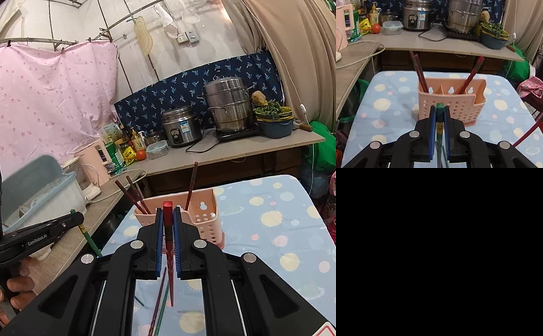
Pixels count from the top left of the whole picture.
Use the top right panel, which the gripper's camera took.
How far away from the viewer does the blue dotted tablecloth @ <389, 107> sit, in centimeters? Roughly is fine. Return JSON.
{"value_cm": 41}
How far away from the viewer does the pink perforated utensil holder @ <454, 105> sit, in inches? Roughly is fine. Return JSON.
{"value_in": 12}
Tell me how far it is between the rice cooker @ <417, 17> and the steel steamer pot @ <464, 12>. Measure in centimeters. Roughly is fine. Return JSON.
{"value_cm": 35}
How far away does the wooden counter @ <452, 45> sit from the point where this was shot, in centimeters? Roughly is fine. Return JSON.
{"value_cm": 83}
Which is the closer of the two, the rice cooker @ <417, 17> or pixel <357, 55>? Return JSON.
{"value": "pixel <357, 55>"}
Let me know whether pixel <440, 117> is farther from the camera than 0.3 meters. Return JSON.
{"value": false}
